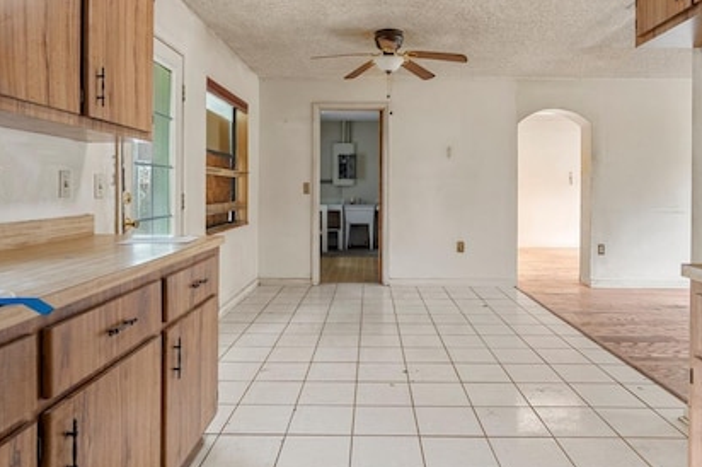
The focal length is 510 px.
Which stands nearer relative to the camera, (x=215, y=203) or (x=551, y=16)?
(x=551, y=16)

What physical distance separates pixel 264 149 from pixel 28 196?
3.88 metres

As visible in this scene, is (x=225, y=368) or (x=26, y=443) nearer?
(x=26, y=443)

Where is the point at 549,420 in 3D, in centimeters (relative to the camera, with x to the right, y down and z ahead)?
(95, 87, 251)

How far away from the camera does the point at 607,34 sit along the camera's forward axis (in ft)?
12.9

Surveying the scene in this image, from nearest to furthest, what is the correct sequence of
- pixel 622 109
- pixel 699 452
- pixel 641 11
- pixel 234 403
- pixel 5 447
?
pixel 5 447 → pixel 699 452 → pixel 641 11 → pixel 234 403 → pixel 622 109

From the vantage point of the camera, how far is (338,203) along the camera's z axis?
8.88m

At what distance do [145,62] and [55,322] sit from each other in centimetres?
140

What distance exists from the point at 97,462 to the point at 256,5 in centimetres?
293

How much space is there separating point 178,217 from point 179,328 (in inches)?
68.0

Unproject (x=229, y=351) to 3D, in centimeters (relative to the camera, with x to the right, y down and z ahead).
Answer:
(-80, 76, 349)

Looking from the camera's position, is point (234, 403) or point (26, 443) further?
point (234, 403)

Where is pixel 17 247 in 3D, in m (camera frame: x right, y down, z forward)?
(-1.15, 0.04, 1.82)

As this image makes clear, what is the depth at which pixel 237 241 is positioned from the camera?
4902 mm

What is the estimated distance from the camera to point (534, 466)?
2.12 m

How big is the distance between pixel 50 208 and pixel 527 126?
8.15m

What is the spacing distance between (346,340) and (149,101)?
7.18 ft

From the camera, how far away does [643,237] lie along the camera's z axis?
5.58m

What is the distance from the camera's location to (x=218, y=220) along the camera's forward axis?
185 inches

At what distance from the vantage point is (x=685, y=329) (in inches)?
157

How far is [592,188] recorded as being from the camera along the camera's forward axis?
18.2 feet

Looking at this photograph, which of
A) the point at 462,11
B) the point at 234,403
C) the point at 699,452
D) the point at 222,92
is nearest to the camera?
the point at 699,452

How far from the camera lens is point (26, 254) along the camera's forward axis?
1671 millimetres
